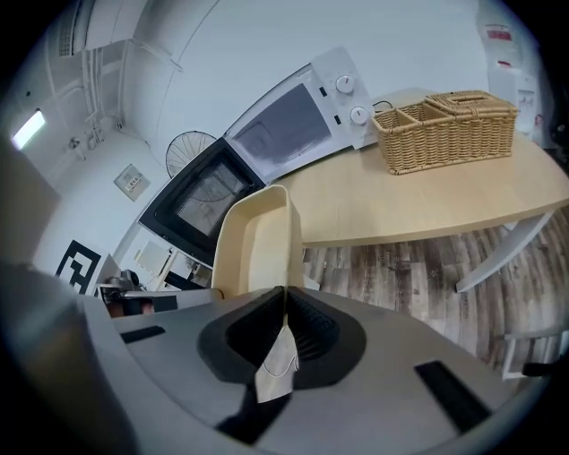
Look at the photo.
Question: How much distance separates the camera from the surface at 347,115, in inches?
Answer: 9.6 inches

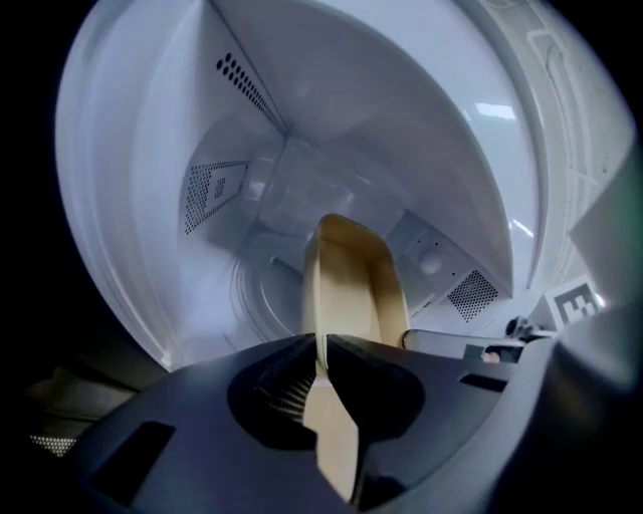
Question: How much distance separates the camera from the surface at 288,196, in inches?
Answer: 10.5 inches

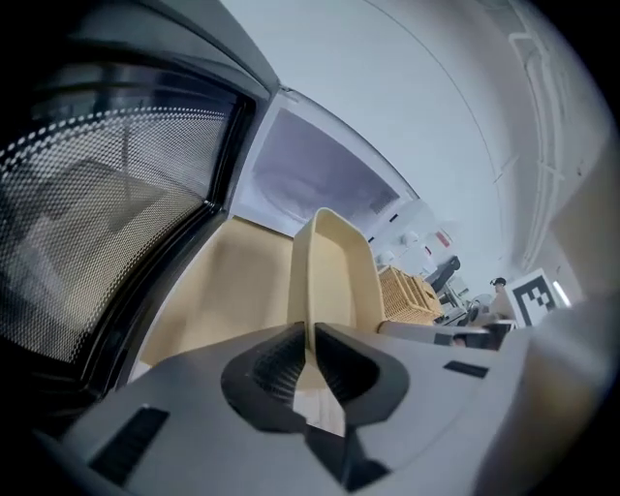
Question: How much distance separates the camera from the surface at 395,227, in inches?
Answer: 12.4 inches

